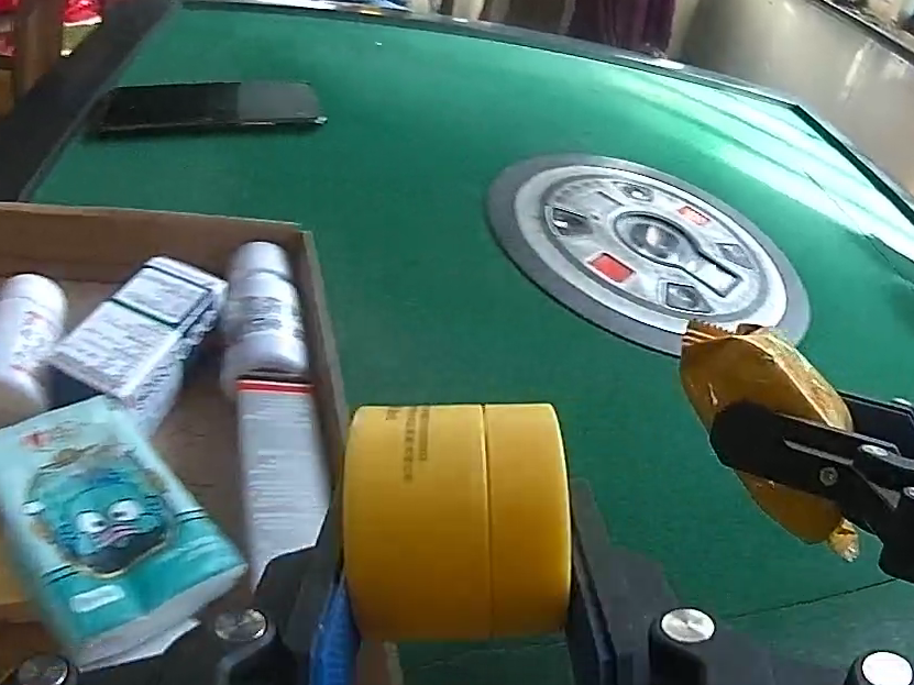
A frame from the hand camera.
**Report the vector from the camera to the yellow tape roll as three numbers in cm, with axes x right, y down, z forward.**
(-0.1, 2.8, 9.0)

